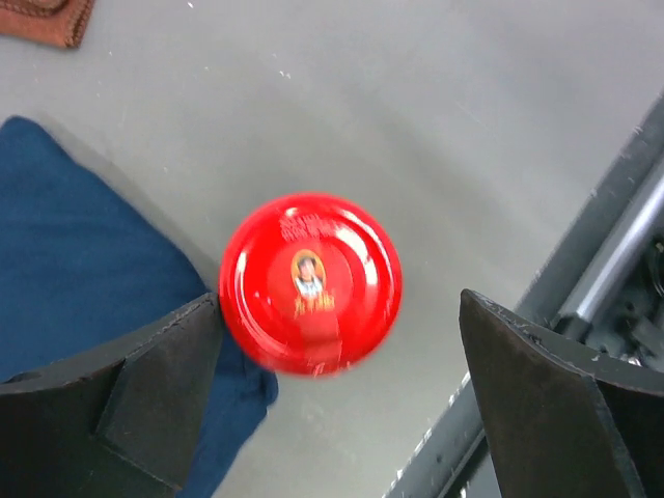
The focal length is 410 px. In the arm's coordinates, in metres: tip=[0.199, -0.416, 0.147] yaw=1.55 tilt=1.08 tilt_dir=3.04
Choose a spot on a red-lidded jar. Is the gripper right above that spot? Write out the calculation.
Red-lidded jar: pixel (309, 282)
Going straight down, the gripper lands at: (339, 302)
Error right in the image ≈ -0.012 m
Error up in the image ≈ 0.007 m
Image right, in the arm's axes = (cos(yaw), sin(yaw)) = (cos(1.55), sin(1.55)) = (0.021, 1.000)
Image up, in the arm's axes = (-sin(yaw), cos(yaw)) = (-1.000, 0.021)
Move = error right · image right + error up · image up = -0.012 · (0.021, 1.000) + 0.007 · (-1.000, 0.021) = (-0.007, -0.012) m
Target = tip + move = (0.199, -0.416) + (-0.007, -0.012) = (0.192, -0.428) m
Distance to move = √((-0.007)² + (-0.012)²) = 0.014 m
Lined up (within 0.02 m)? 0.014 < 0.02, so yes
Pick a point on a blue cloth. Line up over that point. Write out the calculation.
Blue cloth: pixel (83, 239)
Going straight down, the gripper lands at: (339, 302)
Error right in the image ≈ -0.139 m
Error up in the image ≈ 0.043 m
Image right, in the arm's axes = (cos(yaw), sin(yaw)) = (cos(1.55), sin(1.55)) = (0.021, 1.000)
Image up, in the arm's axes = (-sin(yaw), cos(yaw)) = (-1.000, 0.021)
Move = error right · image right + error up · image up = -0.139 · (0.021, 1.000) + 0.043 · (-1.000, 0.021) = (-0.046, -0.138) m
Target = tip + move = (0.199, -0.416) + (-0.046, -0.138) = (0.153, -0.554) m
Distance to move = √((-0.046)² + (-0.138)²) = 0.145 m
Already lined up (within 0.02 m)? 0.145 ≥ 0.02, so no
